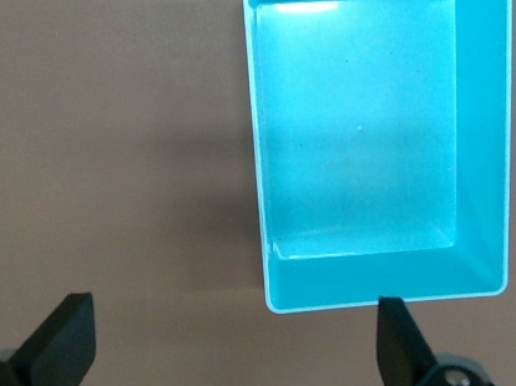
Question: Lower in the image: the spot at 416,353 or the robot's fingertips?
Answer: the spot at 416,353

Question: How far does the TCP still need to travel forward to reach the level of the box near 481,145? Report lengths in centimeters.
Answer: 33.8 cm

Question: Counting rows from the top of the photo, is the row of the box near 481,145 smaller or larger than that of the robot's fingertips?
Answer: smaller

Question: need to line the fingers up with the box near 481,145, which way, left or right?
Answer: right

